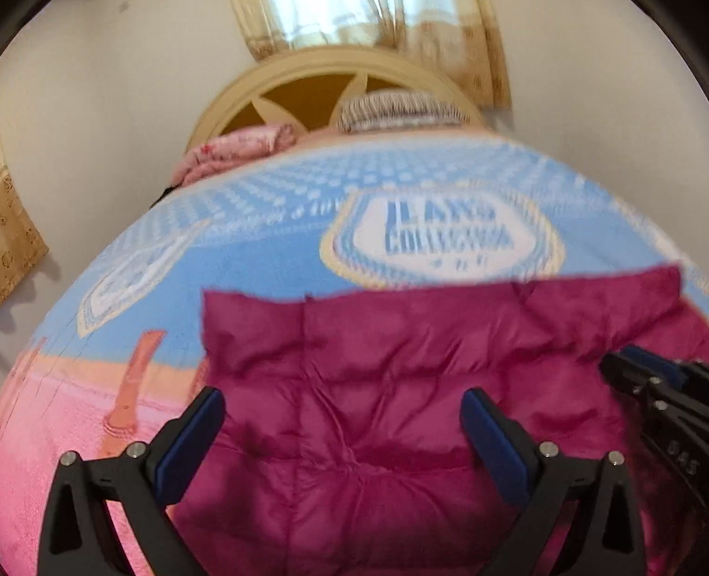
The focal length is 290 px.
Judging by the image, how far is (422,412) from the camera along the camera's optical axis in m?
0.12

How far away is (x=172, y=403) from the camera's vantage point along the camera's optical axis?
7.77 inches

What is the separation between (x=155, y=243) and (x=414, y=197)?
1.847 ft

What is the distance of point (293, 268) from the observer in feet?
1.09

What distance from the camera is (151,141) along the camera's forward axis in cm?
135.1

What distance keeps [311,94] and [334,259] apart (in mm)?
1388

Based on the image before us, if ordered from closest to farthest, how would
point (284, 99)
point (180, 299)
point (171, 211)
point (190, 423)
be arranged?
1. point (190, 423)
2. point (180, 299)
3. point (171, 211)
4. point (284, 99)

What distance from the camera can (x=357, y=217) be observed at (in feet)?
1.37

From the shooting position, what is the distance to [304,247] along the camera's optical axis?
367 millimetres

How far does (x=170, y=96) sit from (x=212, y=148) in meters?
0.89

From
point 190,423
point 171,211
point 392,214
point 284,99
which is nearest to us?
point 190,423

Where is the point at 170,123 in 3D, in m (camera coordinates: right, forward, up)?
(-1.160, 1.308, 1.093)

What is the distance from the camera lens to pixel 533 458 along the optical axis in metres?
0.06

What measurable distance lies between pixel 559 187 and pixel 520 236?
0.29 metres

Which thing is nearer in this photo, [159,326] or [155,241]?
[159,326]

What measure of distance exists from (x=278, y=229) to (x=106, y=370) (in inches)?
12.94

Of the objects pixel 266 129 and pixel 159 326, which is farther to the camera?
pixel 266 129

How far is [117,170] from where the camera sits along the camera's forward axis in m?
1.35

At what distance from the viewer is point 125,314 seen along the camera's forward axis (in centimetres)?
32.5

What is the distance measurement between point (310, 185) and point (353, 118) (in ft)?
2.59

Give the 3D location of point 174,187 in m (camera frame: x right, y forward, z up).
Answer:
(-0.837, 1.075, 0.489)

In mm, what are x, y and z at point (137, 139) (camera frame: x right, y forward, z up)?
(-1472, 1328, 1072)

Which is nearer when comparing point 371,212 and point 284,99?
point 371,212
